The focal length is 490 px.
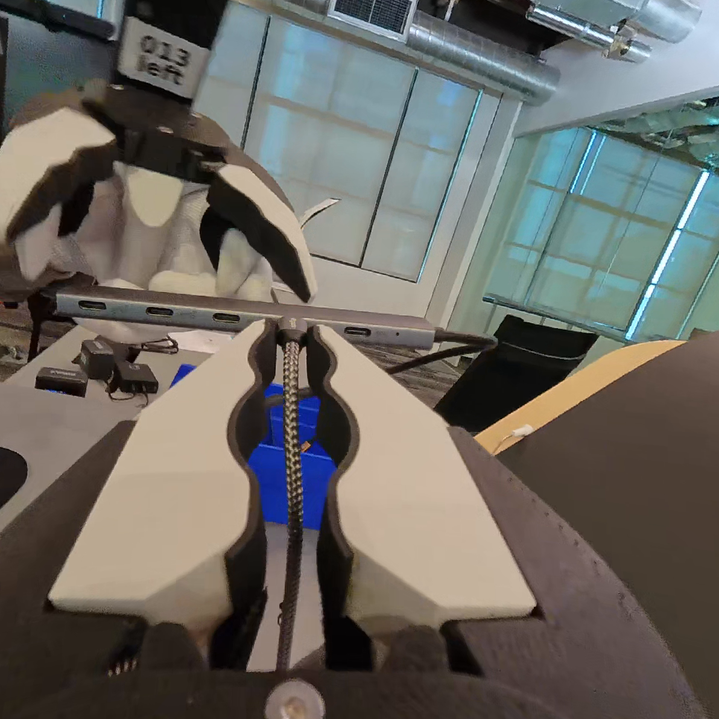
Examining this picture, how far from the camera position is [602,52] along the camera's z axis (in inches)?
167.40

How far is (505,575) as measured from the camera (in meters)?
0.07

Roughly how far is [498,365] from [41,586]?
1319 millimetres

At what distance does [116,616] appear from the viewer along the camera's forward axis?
0.188 ft

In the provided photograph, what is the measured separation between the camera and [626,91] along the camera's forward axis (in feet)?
12.96

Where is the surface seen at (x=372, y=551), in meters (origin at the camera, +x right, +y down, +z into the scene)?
(0.001, 0.028, 0.070)

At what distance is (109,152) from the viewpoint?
0.20 metres

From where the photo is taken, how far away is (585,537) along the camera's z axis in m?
0.32

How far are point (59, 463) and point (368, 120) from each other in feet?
17.44

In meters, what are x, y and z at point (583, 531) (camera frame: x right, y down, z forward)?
(0.137, 0.109, 0.322)

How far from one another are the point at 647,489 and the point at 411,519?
31.3 cm

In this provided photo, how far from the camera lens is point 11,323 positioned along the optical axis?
9.310 feet

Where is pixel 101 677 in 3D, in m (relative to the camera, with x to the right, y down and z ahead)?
(-0.028, 0.035, 0.048)

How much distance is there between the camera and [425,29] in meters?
4.29

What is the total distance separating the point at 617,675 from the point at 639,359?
1.412 feet

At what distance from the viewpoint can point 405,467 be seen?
0.281 feet
